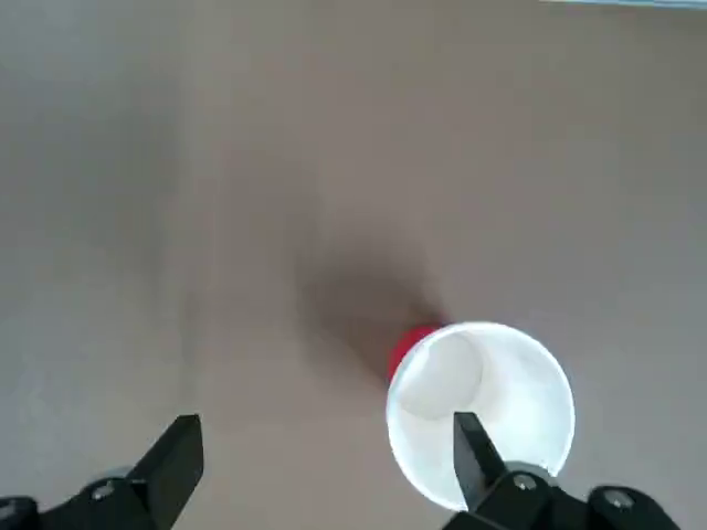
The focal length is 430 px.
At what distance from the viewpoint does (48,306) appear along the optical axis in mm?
246

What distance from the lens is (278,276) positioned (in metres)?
0.25

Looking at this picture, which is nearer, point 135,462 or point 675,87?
point 135,462

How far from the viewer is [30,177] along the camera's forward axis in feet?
0.81

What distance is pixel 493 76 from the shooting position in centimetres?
26.2

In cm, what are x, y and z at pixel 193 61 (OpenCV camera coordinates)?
(-9.7, -12.3, 25.5)

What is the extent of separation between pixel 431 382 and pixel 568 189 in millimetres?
145

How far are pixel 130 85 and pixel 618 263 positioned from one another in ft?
1.03

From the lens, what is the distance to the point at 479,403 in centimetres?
23.6

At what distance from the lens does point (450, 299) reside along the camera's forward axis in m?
0.26

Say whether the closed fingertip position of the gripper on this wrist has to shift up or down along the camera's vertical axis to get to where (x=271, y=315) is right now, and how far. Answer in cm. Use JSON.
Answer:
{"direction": "up", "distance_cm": 2.6}

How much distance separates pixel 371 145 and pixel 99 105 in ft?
0.54

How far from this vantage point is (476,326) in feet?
0.57

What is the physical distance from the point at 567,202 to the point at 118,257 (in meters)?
0.27

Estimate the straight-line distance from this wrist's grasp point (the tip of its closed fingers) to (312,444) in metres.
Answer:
0.11

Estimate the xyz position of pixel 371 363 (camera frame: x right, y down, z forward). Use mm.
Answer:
(10, 57, 253)

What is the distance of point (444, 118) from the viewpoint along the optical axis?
0.26m

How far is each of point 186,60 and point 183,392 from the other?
0.648ft

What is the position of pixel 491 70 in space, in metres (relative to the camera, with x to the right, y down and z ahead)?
(0.084, -0.121, 0.262)

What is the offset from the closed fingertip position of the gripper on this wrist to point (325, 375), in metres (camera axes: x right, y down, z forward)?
(-0.009, 0.010, 0.096)

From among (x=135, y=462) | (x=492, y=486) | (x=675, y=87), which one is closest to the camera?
(x=492, y=486)

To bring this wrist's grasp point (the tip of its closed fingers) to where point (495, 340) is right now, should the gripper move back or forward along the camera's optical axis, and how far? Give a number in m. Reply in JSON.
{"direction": "forward", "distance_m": 0.048}

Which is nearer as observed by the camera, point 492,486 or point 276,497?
point 492,486

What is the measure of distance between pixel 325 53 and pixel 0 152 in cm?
20.0

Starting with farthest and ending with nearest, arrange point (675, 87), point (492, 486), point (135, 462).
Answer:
point (675, 87) > point (135, 462) > point (492, 486)

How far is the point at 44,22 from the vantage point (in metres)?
0.25

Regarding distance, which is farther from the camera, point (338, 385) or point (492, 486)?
point (338, 385)
